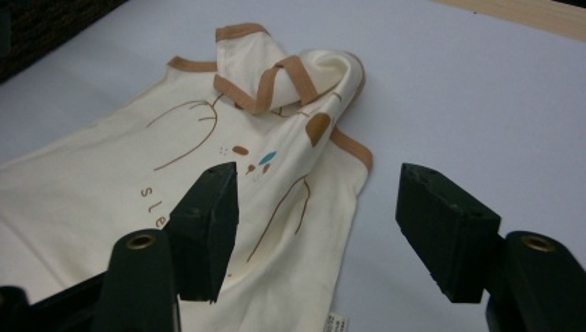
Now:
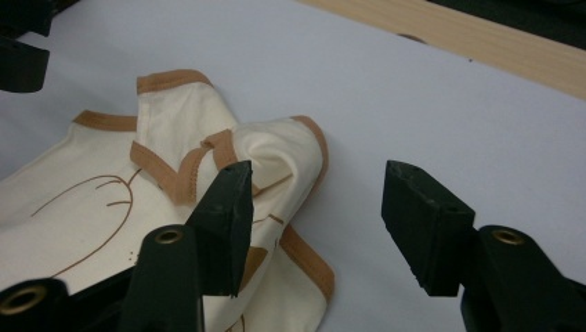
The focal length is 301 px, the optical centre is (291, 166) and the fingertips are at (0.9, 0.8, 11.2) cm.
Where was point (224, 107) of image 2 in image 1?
[281, 51]
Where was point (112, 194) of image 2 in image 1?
[202, 112]
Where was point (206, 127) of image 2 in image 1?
[270, 62]
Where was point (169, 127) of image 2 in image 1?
[241, 65]
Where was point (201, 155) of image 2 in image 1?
[274, 72]
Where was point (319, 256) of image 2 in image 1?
[361, 144]
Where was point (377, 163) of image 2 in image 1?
[403, 85]
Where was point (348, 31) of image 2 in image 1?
out of view
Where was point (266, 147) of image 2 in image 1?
[326, 56]
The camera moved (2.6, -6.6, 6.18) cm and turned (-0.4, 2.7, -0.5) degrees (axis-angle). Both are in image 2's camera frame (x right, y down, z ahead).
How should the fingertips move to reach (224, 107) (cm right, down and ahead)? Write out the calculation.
In image 1: (281, 51)
Lens distortion: small
With the camera's turn undone = (281, 51) rotated by (0.4, -2.7, 0.5) degrees = (268, 48)
Disparity in y = 48 - 107 = -59 px
Pixels from centre = 48 - 166 = -118 px
Depth = (focal length * move down - pixels from centre * move ahead) / disparity = (301 * (-6.6) - (-118) * 6.18) / (-59) = (-1986.6 - (-729.24)) / (-59) = -1257.36 / (-59) = 21.3 cm
Right of the camera = (x - centre x) * depth / focal length = (224 - 291) * 21.3 / 301 = -4.7 cm
Down from the camera = (y - centre y) * depth / focal length = (107 - 166) * 21.3 / 301 = -4.2 cm
Offset = (right, down, depth) - fingertips = (-4.7, -4.2, 21.3) - (0.9, 0.8, 11.2) = (-5.6, -5.0, 10.1) cm
Is that point where the fingertips would close? no
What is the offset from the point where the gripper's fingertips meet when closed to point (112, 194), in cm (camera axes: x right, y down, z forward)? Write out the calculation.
In image 1: (202, 112)
Lens distortion: small
With the camera's turn undone = (202, 112) rotated by (0.4, -2.7, 0.5) degrees = (187, 108)
Disparity in y = 108 - 194 = -86 px
Pixels from centre = 108 - 166 = -58 px
Depth = (focal length * move down - pixels from centre * move ahead) / disparity = (301 * (-6.6) - (-58) * 6.18) / (-86) = (-1986.6 - (-358.44)) / (-86) = -1628.16 / (-86) = 18.9 cm
Right of the camera = (x - centre x) * depth / focal length = (112 - 291) * 18.9 / 301 = -11.2 cm
Down from the camera = (y - centre y) * depth / focal length = (194 - 166) * 18.9 / 301 = 1.8 cm
Offset = (right, down, depth) - fingertips = (-11.2, 1.8, 18.9) - (0.9, 0.8, 11.2) = (-12.1, 1.0, 7.7) cm
Is that point where the fingertips would close? no
